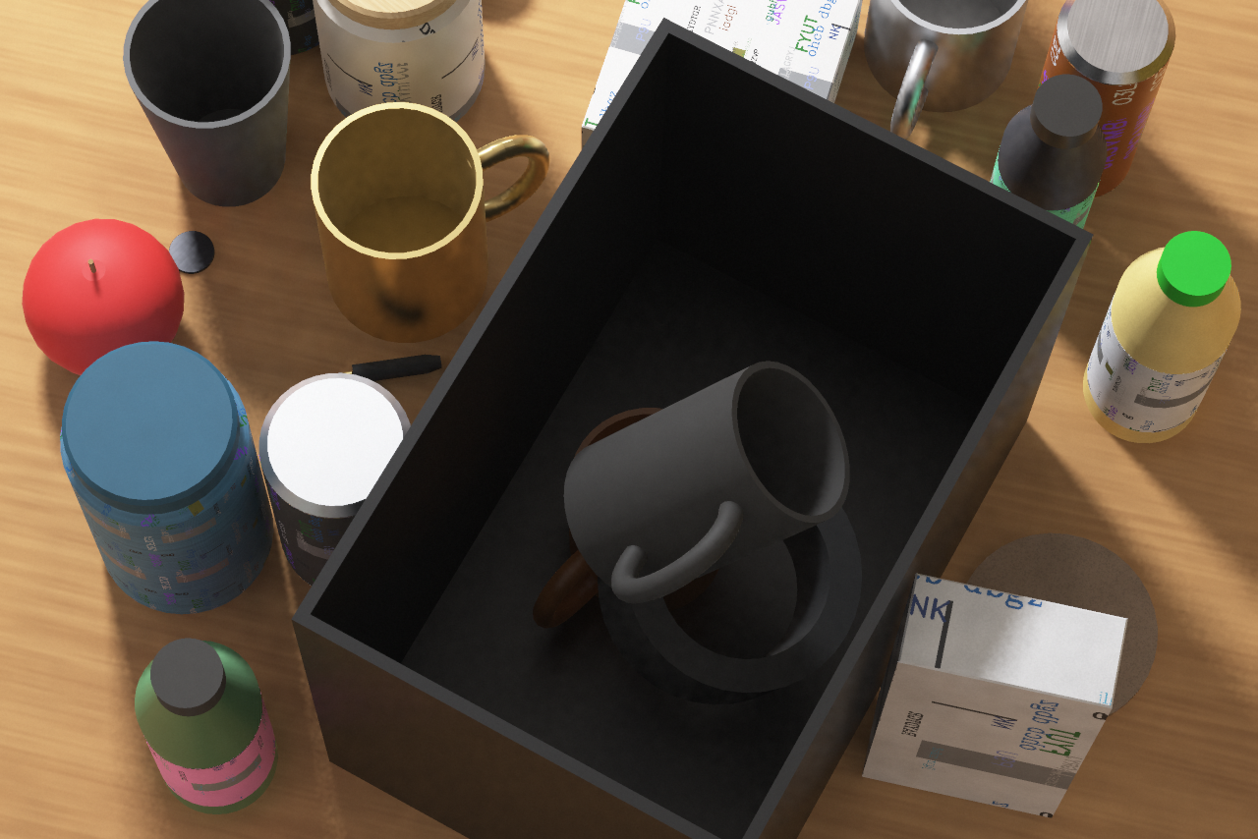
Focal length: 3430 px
[request] From the bottle at x=1163, y=339, how far is the mug at x=411, y=205?
A. 0.37m B. 0.20m C. 0.11m
[reply] A
[request] What's the distance from my viewpoint to point x=883, y=272?
A. 9.29m B. 5.09m C. 1.52m D. 2.78m
[reply] C
[request] Camera-to-mug at x=411, y=205 range?
A. 0.67m B. 1.05m C. 2.54m D. 1.63m
[reply] D
[request] How distant is point x=242, y=39 from the plug at x=397, y=367?
A. 0.17m B. 0.02m C. 0.08m D. 0.04m
[reply] A
[request] Can you tell how far the plug at x=397, y=367 is from the camera?
A. 1.14m B. 1.60m
[reply] B
[request] Find the depth of the bottle at x=1163, y=339.
A. 1.49m B. 0.69m C. 0.15m D. 0.32m
[reply] A
[request] From the viewpoint of this shot, is point x=242, y=39 under 1m away?
A. Yes B. No
[reply] B
